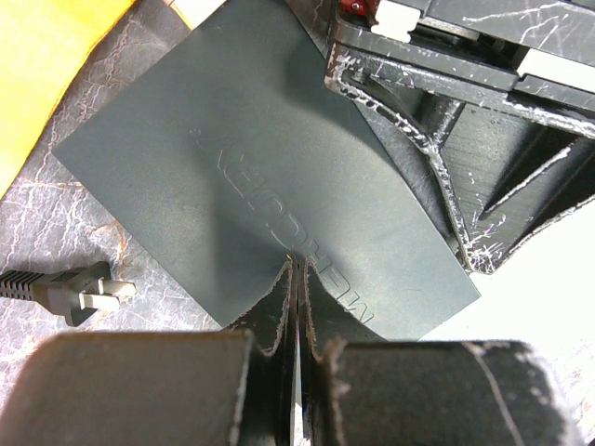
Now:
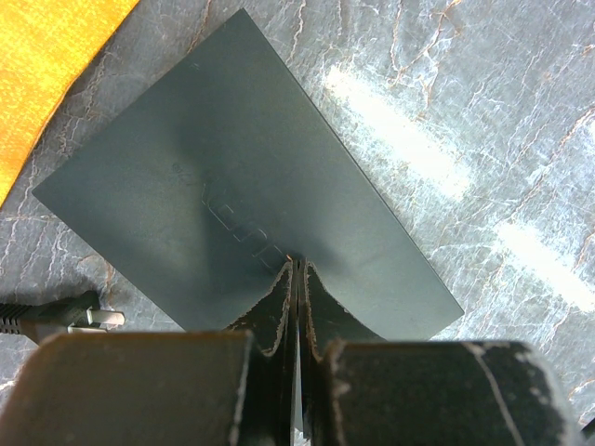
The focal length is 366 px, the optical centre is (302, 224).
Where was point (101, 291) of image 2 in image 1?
[113, 262]
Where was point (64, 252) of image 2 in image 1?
[79, 221]
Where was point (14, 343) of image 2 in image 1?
[25, 312]
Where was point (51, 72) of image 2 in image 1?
[77, 30]
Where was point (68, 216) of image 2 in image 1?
[85, 177]
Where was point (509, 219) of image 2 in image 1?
hidden
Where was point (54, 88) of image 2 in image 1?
[79, 47]
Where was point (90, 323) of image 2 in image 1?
[101, 293]
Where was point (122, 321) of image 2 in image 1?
[133, 294]
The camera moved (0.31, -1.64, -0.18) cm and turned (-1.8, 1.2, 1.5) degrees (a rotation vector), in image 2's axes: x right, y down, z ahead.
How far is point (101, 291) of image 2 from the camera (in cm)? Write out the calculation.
Same point in image 1: (113, 262)
Lens distortion: small
Without the rotation = (113, 262) rotated by (1.8, -1.2, -1.5) degrees = (105, 256)
Disparity in y = 256 − 291 = -35 px
Pixels from centre = 256 − 224 = 32 px
Depth = (focal length × move down − pixels from centre × move ahead) / disparity = (366 × (-1.64) − 32 × (-0.18)) / (-35) = (-600.24 − (-5.76)) / (-35) = -594.48 / (-35) = 17.0 cm
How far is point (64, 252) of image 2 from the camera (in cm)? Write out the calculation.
Same point in image 1: (79, 221)
Lens distortion: small
Without the rotation = (79, 221) rotated by (1.8, -1.2, -1.5) degrees = (68, 215)
Disparity in y = 215 − 252 = -37 px
Pixels from centre = 215 − 224 = -9 px
Depth = (focal length × move down − pixels from centre × move ahead) / disparity = (366 × (-1.64) − (-9) × (-0.18)) / (-37) = (-600.24 − 1.62) / (-37) = -601.86 / (-37) = 16.3 cm
